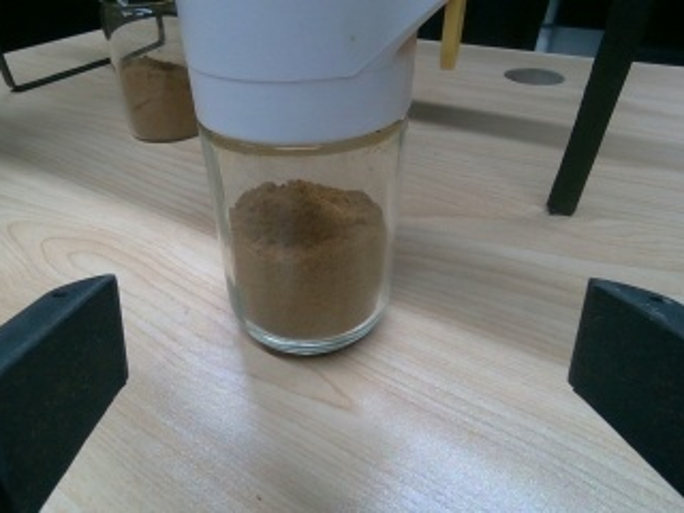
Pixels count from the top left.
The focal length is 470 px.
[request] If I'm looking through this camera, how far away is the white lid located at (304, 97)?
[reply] roughly 4 in
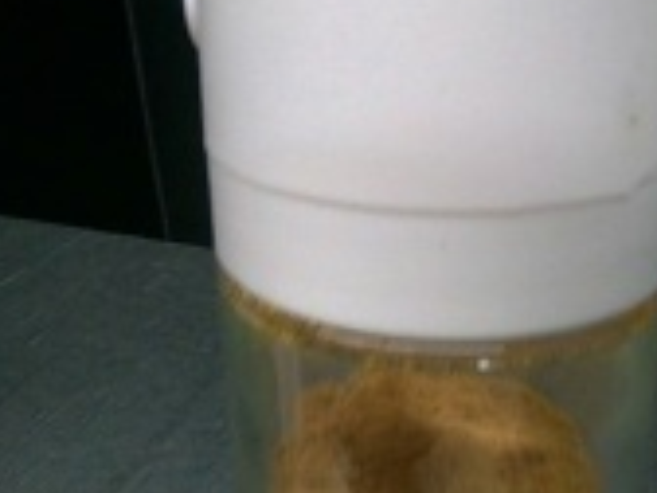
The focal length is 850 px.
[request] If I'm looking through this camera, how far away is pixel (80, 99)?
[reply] roughly 48 in
